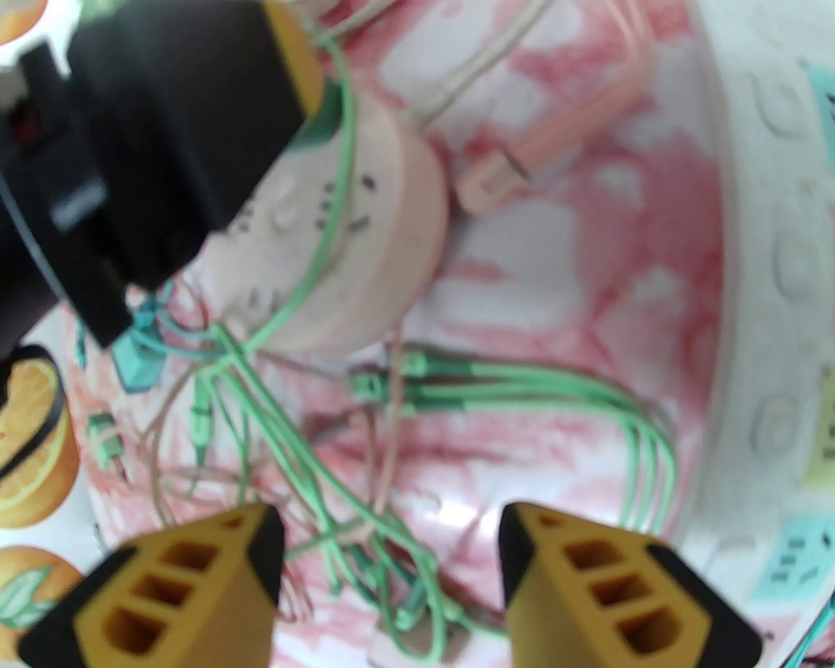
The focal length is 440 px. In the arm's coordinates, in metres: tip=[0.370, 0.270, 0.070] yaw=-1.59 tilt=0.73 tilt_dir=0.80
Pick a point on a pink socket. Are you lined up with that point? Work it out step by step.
Pink socket: at (391, 215)
Spot straight below the gripper: (503, 451)
Gap right in the picture: about -0.019 m
Gap up in the picture: about 0.078 m
Picture right, in the arm's axes = (cos(yaw), sin(yaw)) = (cos(-1.59), sin(-1.59)) = (-0.019, -1.000)
Picture up, in the arm's axes = (-sin(yaw), cos(yaw)) = (1.000, -0.019)
Move = gap right * picture right + gap up * picture up = -0.019 * (-0.019, -1.000) + 0.078 * (1.000, -0.019) = (0.078, 0.018) m
Target = tip + move = (0.370, 0.270) + (0.078, 0.018) = (0.448, 0.288) m
Distance to move = sqrt(0.078^2 + 0.018^2) = 0.080 m
Lined up (within 0.02 m)? 0.080 >= 0.02, so no
